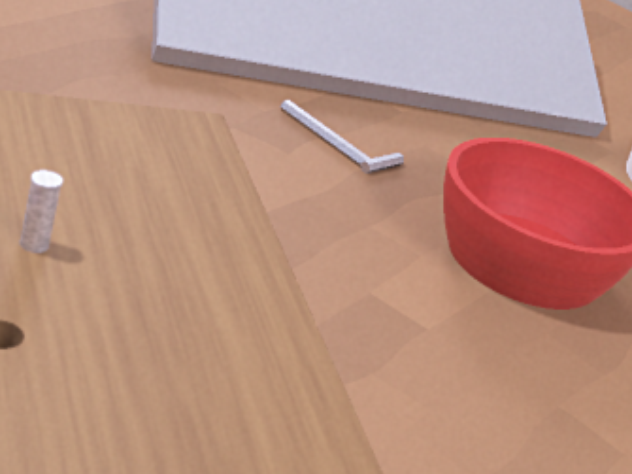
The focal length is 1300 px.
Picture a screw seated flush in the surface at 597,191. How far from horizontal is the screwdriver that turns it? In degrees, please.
around 10 deg

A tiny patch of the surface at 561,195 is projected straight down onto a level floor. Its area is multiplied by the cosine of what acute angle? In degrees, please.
around 72 deg

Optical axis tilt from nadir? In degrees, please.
around 60 deg

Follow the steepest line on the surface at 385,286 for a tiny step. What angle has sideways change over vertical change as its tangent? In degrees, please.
around 90 deg

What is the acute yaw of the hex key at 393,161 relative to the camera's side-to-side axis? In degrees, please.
around 46 deg

